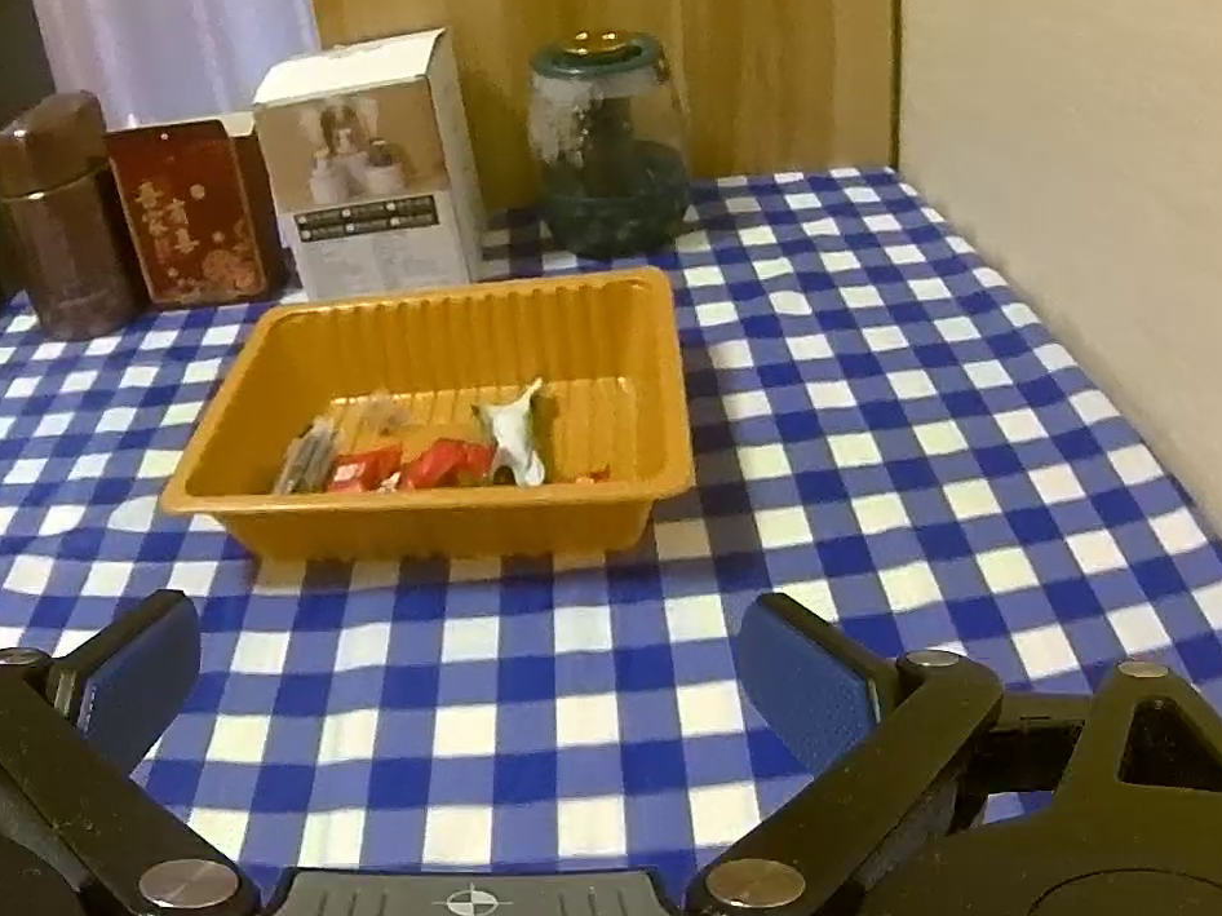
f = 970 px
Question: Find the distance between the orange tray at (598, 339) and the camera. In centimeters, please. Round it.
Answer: about 62cm

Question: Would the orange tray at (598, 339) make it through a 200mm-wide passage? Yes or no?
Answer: no

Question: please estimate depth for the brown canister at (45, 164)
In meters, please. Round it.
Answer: about 0.73m

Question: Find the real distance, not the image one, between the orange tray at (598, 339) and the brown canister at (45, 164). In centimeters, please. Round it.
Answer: about 47cm

